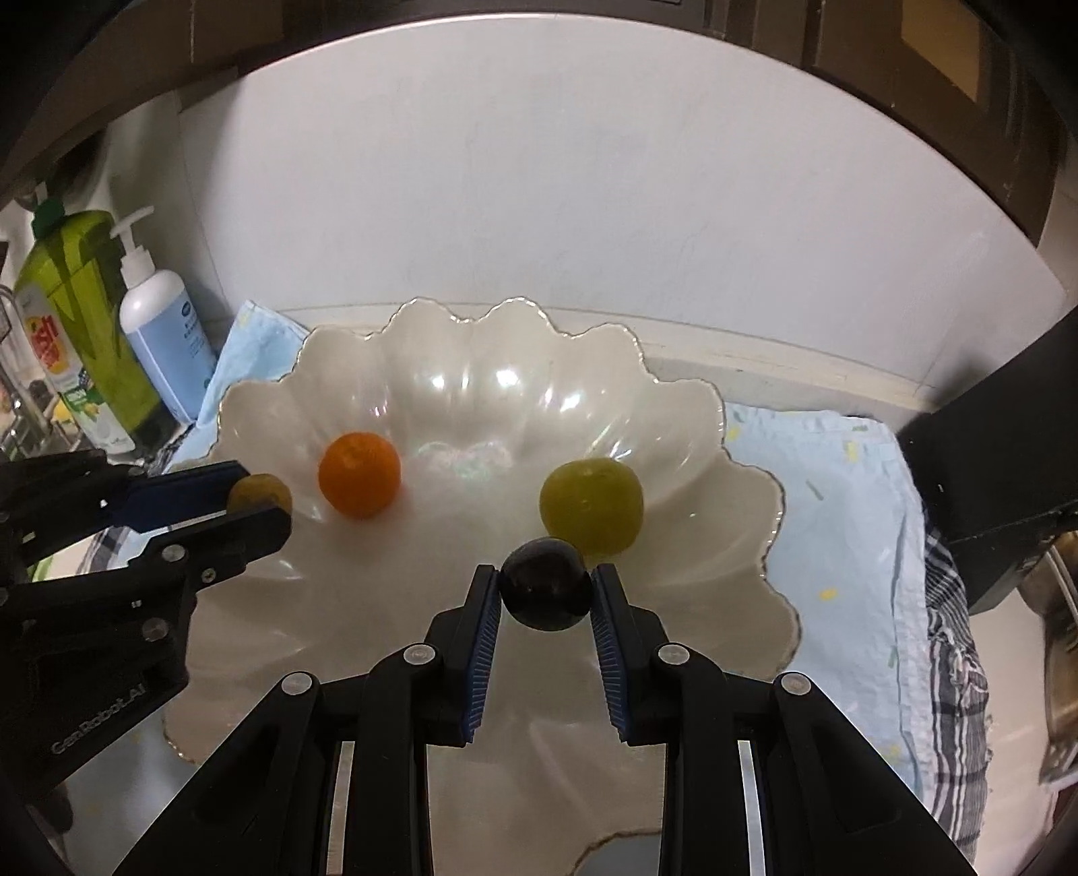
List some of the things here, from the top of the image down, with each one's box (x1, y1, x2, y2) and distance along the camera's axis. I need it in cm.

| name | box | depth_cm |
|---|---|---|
| white scalloped bowl | [166, 300, 800, 876] | 24.3 |
| light blue cloth | [173, 302, 935, 800] | 20.7 |
| orange tangerine | [318, 432, 401, 519] | 19.0 |
| green round fruit | [540, 458, 644, 559] | 17.5 |

